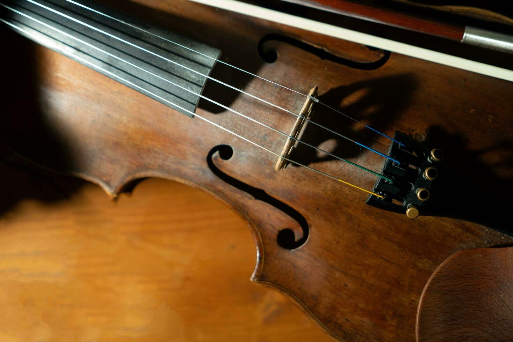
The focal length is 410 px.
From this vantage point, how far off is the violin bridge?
It's about 203 millimeters away.
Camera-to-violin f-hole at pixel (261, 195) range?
The camera is 218 millimeters from the violin f-hole at pixel (261, 195).
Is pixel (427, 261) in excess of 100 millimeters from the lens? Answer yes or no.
Yes.
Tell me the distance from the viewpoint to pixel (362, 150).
I'd estimate 207 millimeters.
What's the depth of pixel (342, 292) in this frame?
Around 213 millimeters.
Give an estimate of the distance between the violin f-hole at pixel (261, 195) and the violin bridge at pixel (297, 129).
Looks like 41 millimeters.
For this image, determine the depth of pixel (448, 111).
It's 206 millimeters away.
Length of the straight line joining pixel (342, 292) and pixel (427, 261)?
Roughly 45 millimeters.
